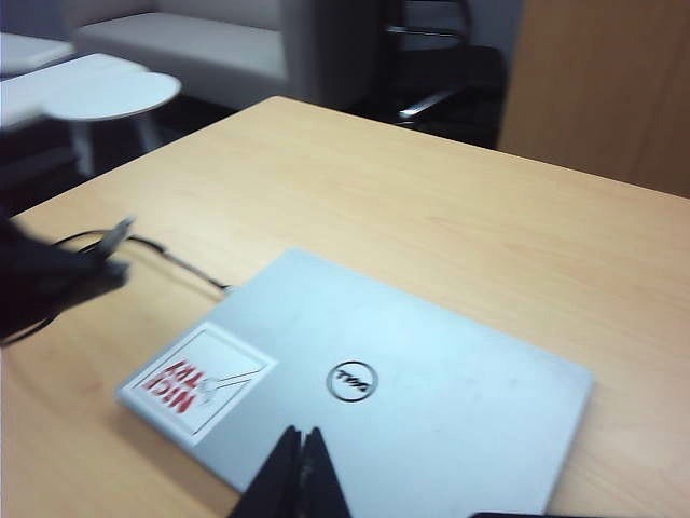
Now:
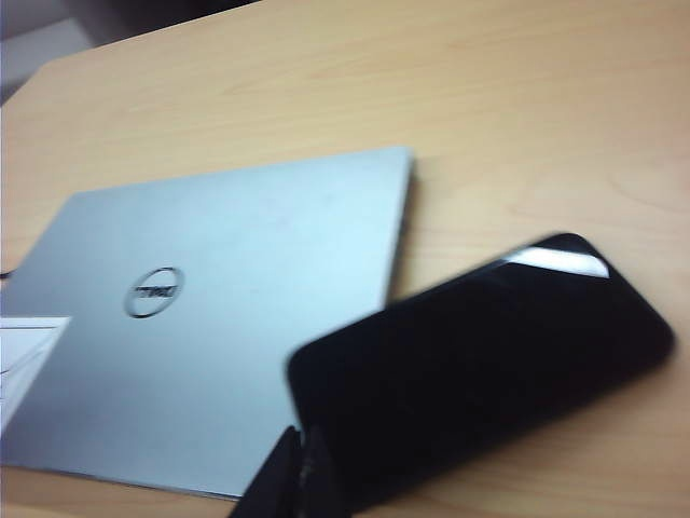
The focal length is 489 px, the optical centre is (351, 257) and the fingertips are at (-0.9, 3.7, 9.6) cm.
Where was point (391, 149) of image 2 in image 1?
[578, 367]
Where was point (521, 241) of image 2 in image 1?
[666, 510]
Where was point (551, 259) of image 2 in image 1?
out of view
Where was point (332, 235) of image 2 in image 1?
[513, 420]
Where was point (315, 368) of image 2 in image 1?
out of view
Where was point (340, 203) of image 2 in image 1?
[524, 393]
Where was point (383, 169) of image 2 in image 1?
[567, 383]
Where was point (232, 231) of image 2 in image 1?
[426, 364]
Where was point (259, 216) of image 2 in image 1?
[452, 365]
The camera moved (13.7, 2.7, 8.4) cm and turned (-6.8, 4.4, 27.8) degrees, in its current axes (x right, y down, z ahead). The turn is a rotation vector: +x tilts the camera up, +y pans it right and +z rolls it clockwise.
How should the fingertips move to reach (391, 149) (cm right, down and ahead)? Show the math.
Match in image 1: (578, 367)
Lens distortion: small
Without the rotation = (578, 367) rotated by (6.8, -4.4, -27.8) degrees = (544, 203)
Parallax in x = 544 - 391 = 153 px
Pixels from centre = 544 - 351 = 193 px
Depth = (focal length * move right - pixels from centre * move ahead) / parallax = (489 * 13.7 - 193 * 8.4) / 153 = (6699.3 - 1621.2) / 153 = 5078.1 / 153 = 33.2 cm
Right of the camera = (x - centre x) * depth / focal length = (391 - 351) * 33.2 / 489 = 2.7 cm
Down from the camera = (y - centre y) * depth / focal length = (149 - 257) * 33.2 / 489 = -7.3 cm
Offset = (right, down, depth) - fingertips = (2.7, -7.3, 33.2) - (-0.9, 3.7, 9.6) = (3.6, -11.0, 23.6) cm
Between the fingers? no
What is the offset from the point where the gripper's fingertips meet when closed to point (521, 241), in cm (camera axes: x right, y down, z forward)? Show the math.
Match in image 1: (666, 510)
Lens distortion: small
Without the rotation = (666, 510) rotated by (6.8, -4.4, -27.8) degrees = (668, 282)
Parallax in x = 668 - 521 = 147 px
Pixels from centre = 668 - 351 = 317 px
Depth = (focal length * move right - pixels from centre * move ahead) / parallax = (489 * 13.7 - 317 * 8.4) / 147 = (6699.3 - 2662.8) / 147 = 4036.5 / 147 = 27.5 cm
Right of the camera = (x - centre x) * depth / focal length = (521 - 351) * 27.5 / 489 = 9.6 cm
Down from the camera = (y - centre y) * depth / focal length = (241 - 257) * 27.5 / 489 = -0.9 cm
Offset = (right, down, depth) - fingertips = (9.6, -0.9, 27.5) - (-0.9, 3.7, 9.6) = (10.5, -4.6, 17.9) cm
Between the fingers? no
